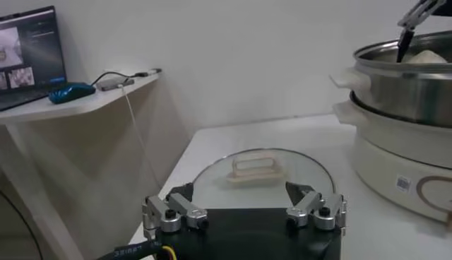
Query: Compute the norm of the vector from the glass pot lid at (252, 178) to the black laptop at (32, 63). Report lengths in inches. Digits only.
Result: 33.3
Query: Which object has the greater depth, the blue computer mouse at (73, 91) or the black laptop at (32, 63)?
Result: black laptop
